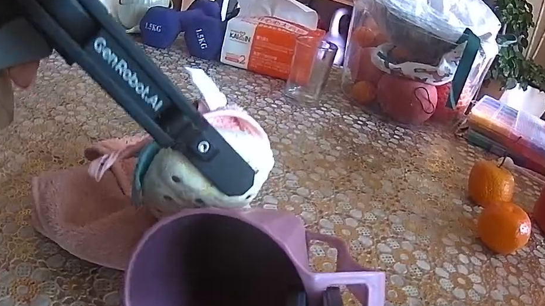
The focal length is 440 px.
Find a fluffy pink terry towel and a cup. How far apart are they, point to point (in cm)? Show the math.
Fluffy pink terry towel: at (89, 214), depth ≈ 25.5 cm
Cup: at (204, 265), depth ≈ 16.5 cm
Gap in the image plane ≈ 10.2 cm
Depth gap = 25.5 - 16.5 = 9.0 cm
Straight-line distance = sqrt(gap in the image plane^2 + depth gap^2) = sqrt(10.2^2 + 9.0^2) = 13.6 cm
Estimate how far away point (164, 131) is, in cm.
15.9
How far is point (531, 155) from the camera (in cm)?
55.6
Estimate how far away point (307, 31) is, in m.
0.585
